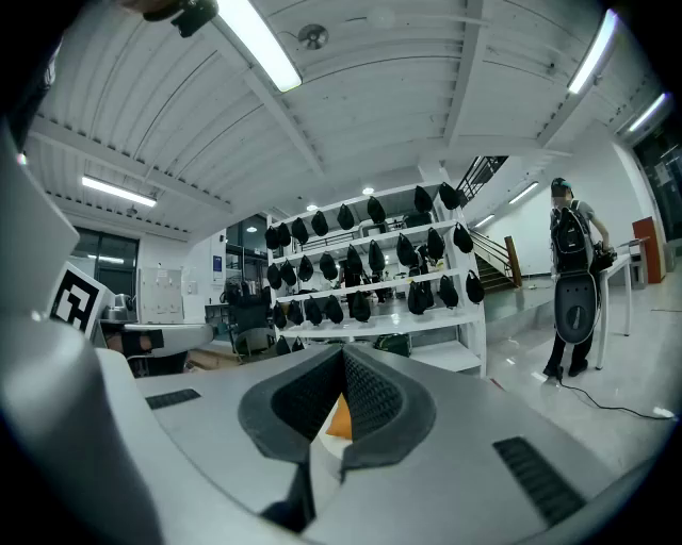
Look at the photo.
In camera coordinates, point (312,179) has a depth of 7.7 feet.
The estimated distance from point (246,212) to point (297,130) is 6.3 feet.
Checking point (286,174) against point (298,231), the farther from the camera turns out to be point (286,174).
Comparing how far point (297,130) and point (246,212) are from the camera, the nearer is point (297,130).
